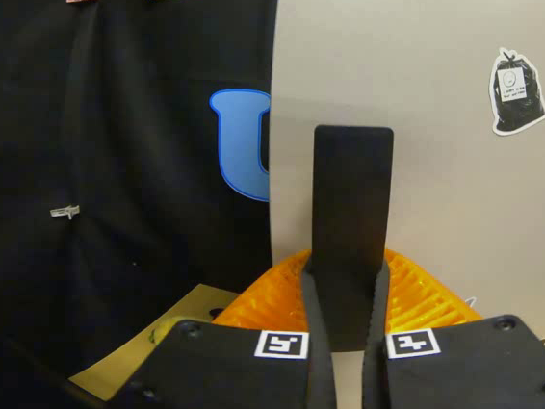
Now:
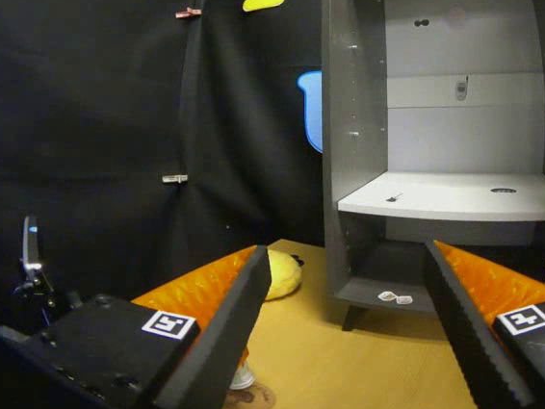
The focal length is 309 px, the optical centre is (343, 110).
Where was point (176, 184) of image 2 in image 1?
[67, 218]
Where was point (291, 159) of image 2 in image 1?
[200, 192]
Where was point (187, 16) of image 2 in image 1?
[79, 2]
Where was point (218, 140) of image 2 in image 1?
[110, 168]
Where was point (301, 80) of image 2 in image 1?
[215, 99]
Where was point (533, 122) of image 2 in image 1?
hidden
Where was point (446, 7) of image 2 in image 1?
hidden
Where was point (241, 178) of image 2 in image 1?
[141, 216]
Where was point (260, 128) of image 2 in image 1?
[161, 157]
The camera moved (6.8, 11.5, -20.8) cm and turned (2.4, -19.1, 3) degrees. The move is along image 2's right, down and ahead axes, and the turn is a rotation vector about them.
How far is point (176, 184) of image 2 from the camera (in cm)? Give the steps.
Match in image 1: (67, 218)
Lens distortion: too large to triangulate
Depth by eye ~ 99.1 cm
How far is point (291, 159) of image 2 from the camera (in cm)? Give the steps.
Match in image 1: (200, 192)
Lens distortion: too large to triangulate
Depth by eye ~ 94.2 cm
